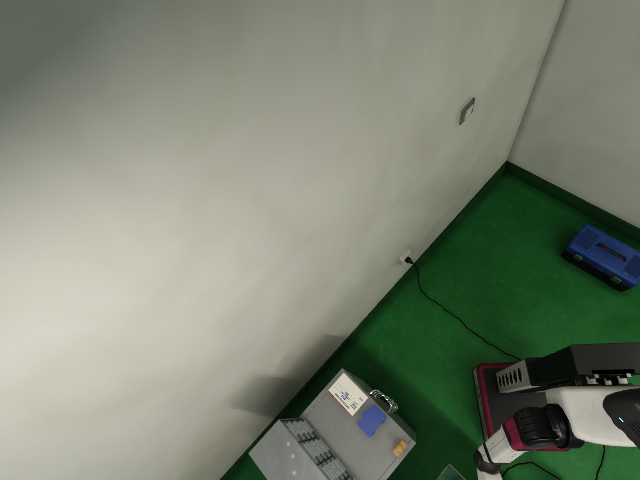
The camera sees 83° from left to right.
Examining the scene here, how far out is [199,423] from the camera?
1.498m

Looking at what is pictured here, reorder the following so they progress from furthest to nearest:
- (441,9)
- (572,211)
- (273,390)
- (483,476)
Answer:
(572,211), (273,390), (483,476), (441,9)

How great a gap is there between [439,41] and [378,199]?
579 mm

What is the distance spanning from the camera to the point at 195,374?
1.232 m

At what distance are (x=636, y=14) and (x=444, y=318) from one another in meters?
1.775

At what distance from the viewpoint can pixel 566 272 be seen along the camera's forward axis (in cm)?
235.8

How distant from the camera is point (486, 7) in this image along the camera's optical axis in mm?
1175

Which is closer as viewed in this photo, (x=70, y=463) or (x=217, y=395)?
(x=70, y=463)

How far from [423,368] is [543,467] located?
30.43 inches

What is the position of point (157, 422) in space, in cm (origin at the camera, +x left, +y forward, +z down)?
(55.3, 124.0, 62.2)

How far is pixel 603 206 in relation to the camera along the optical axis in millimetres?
2333

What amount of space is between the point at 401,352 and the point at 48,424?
1.948 metres

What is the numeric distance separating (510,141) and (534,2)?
1.127 m

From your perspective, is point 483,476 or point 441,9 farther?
point 483,476

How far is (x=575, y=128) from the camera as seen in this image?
2.062 metres

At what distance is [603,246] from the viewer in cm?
218.6

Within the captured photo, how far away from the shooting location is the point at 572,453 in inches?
77.63

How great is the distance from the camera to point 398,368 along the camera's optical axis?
235.1 cm

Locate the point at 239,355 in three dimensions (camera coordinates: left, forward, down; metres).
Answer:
(0.307, 1.389, 0.441)

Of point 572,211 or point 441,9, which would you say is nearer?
point 441,9

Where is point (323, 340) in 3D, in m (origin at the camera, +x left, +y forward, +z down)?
(-0.020, 2.051, 0.566)

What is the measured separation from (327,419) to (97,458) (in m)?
0.865

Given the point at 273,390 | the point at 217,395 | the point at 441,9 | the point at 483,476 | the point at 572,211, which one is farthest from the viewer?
the point at 572,211
